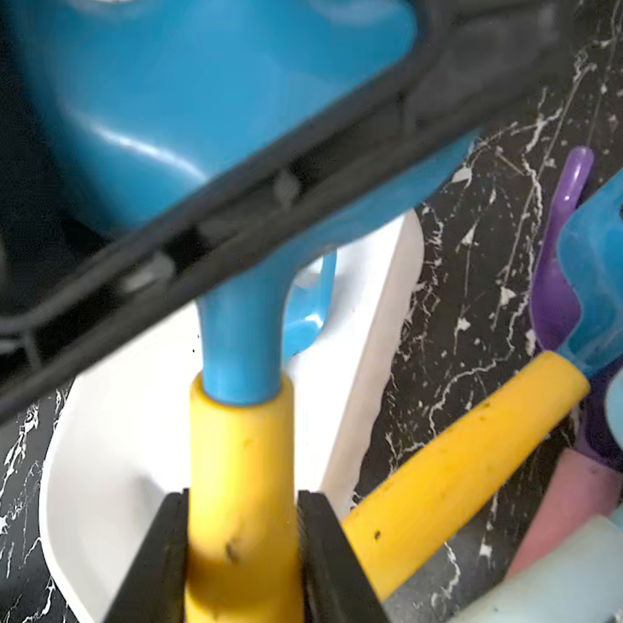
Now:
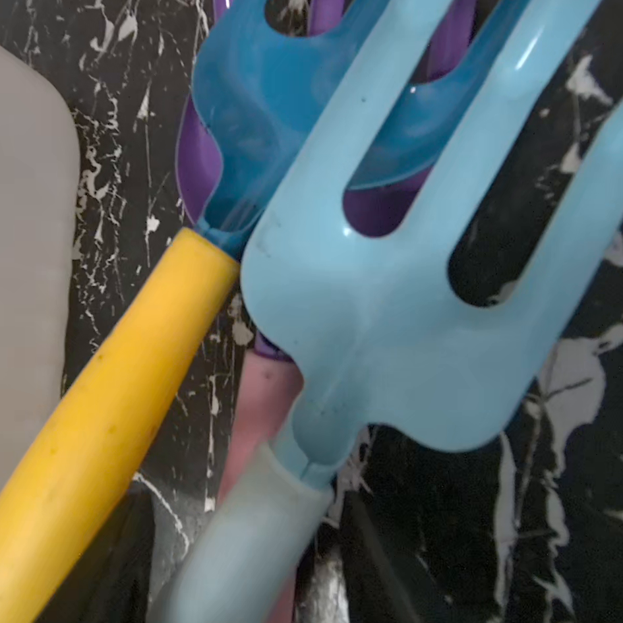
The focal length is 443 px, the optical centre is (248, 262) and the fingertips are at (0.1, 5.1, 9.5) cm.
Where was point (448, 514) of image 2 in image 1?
out of view
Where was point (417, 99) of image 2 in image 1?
out of view
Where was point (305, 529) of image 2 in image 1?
out of view
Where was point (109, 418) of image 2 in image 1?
[488, 460]
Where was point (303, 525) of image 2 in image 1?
out of view
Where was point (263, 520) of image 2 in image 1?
[610, 567]
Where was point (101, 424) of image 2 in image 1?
[483, 462]
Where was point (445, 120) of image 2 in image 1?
out of view
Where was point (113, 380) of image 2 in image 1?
[492, 436]
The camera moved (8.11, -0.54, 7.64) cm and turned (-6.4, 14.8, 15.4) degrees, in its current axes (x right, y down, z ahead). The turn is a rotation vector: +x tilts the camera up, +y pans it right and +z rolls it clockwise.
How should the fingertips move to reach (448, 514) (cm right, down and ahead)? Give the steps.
In image 1: out of view, so can't triangulate
Depth by eye ≈ 10.5 cm
Right of the camera ≈ 4.8 cm
Down from the camera ≈ 5.6 cm
Offset = (right, down, depth) - fingertips = (4.8, 5.6, 10.5) - (0.1, 5.1, 9.5) = (4.7, 0.5, 1.0) cm
Between the fingers? maybe
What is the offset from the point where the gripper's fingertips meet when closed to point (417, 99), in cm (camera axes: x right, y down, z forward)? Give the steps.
In image 1: out of view, so can't triangulate
Depth by eye ≈ 10.2 cm
Right of the camera ≈ 3.9 cm
Down from the camera ≈ -3.5 cm
Offset = (right, down, depth) - fingertips = (3.9, -3.5, 10.2) - (0.1, 5.1, 9.5) = (3.8, -8.6, 0.7) cm
Between the fingers? no
